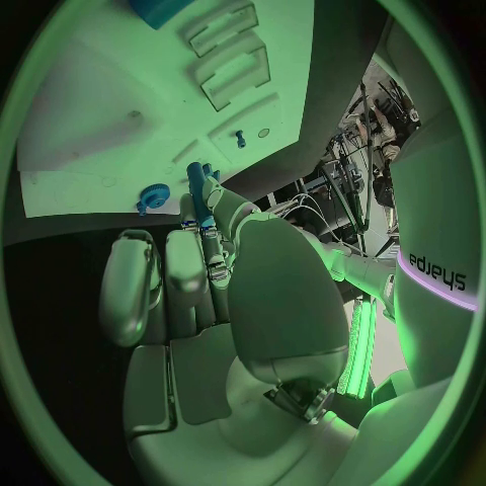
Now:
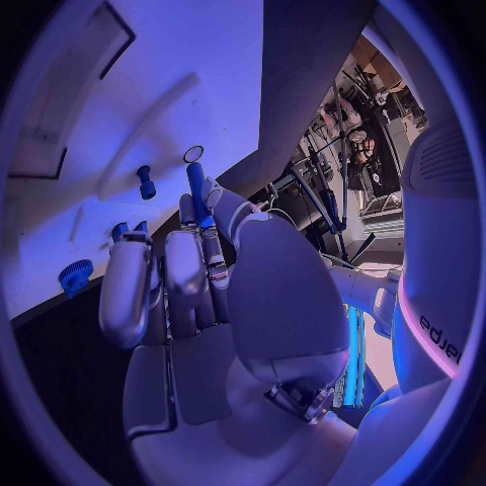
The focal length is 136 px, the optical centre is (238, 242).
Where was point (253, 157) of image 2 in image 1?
[293, 147]
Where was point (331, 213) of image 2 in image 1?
[355, 213]
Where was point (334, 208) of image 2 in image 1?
[358, 208]
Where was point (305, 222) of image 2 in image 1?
[332, 225]
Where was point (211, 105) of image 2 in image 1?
[278, 109]
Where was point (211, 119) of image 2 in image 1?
[276, 116]
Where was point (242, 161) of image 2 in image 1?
[285, 148]
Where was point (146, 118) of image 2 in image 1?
[251, 107]
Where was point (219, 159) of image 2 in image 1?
[273, 142]
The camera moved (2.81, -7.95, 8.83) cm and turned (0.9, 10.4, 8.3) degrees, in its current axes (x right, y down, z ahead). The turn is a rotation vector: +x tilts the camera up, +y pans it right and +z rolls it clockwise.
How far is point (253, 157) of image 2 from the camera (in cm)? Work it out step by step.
Match in image 1: (293, 147)
Lens distortion: too large to triangulate
Estimated depth ≈ 24.3 cm
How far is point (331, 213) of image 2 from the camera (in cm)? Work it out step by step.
Match in image 1: (355, 213)
Lens distortion: too large to triangulate
Estimated depth ≈ 58.4 cm
